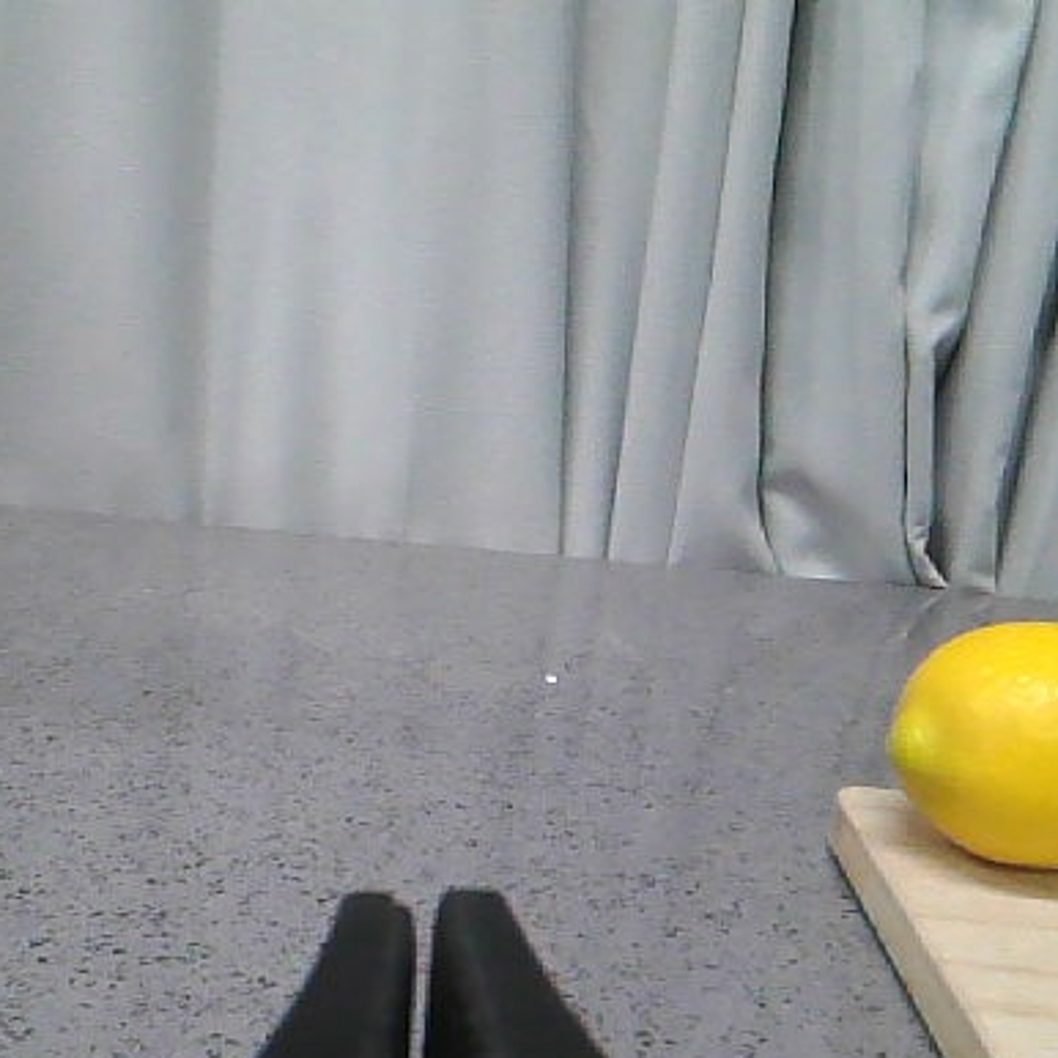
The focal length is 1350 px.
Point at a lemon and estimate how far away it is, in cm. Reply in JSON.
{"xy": [1048, 741], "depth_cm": 33.4}
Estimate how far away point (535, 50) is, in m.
0.653
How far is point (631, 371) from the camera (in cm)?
69.6
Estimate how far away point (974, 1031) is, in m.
0.287
